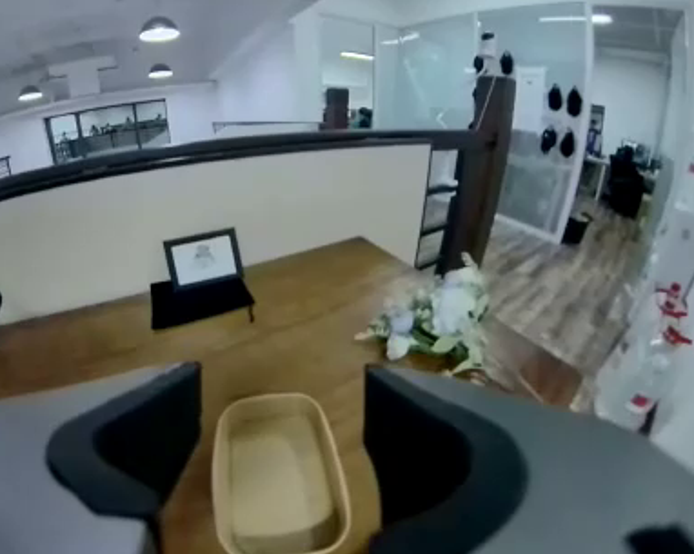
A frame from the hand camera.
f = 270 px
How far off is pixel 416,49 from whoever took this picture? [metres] The camera is 2.89 m from pixel 416,49.
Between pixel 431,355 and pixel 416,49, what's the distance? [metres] ~3.99 m
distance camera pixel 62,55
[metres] Somewhere near 2.19 m.
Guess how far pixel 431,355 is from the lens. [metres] Approximately 0.42 m.
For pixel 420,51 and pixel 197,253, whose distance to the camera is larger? Pixel 420,51, it's more distant.
